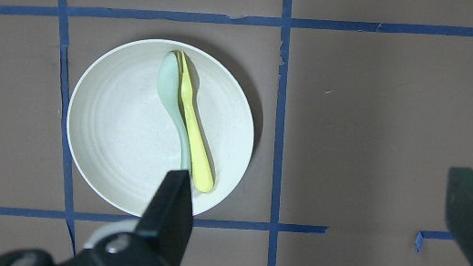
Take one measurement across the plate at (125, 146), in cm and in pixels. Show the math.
Physical size ≈ 19.8 cm
Edges: (67, 128), (252, 125)
Size in the image = √((252 - 67)² + (128 - 125)²) = 185 px
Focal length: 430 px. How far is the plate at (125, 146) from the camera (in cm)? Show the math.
Distance = focal length × physical size / size in the image = 430 × 19.8 / 185 = 46.0 cm
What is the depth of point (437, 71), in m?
0.463
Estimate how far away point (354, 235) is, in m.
0.499
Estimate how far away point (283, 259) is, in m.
0.506
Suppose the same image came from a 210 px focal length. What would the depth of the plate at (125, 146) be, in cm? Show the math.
Distance = focal length × physical size / size in the image = 210 × 19.8 / 185 = 22.5 cm
